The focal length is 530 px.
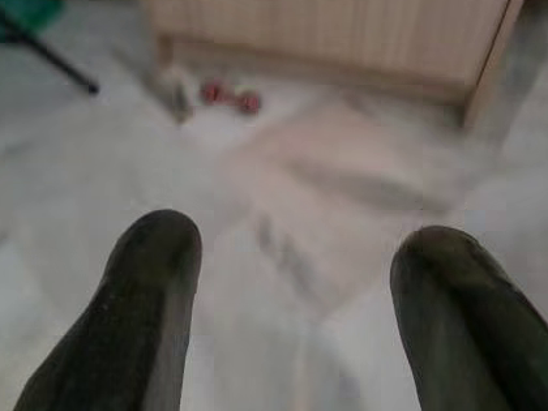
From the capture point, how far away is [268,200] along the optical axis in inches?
31.50

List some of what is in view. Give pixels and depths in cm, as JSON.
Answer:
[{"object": "pale veined floor", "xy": [269, 219], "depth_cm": 77.8}]

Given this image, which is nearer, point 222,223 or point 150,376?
point 150,376

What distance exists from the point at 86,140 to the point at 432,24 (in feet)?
1.847

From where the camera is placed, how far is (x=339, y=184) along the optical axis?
2.694 feet

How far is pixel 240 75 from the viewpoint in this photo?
97.4cm

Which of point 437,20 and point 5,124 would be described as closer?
point 437,20

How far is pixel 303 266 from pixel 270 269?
0.148 feet

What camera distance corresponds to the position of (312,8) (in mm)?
804

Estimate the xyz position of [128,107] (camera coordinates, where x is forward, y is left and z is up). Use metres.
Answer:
(0.921, 0.253, 0.169)

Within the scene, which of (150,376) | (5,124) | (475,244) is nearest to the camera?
(150,376)

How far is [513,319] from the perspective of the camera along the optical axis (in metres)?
0.069

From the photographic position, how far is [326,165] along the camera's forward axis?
33.25 inches

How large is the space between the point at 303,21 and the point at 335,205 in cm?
28.7

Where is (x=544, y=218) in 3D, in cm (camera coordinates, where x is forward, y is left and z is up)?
(79.1, -40.0, -2.0)

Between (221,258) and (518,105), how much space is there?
0.592m

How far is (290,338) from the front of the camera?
25.90 inches

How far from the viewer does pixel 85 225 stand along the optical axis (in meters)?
0.766
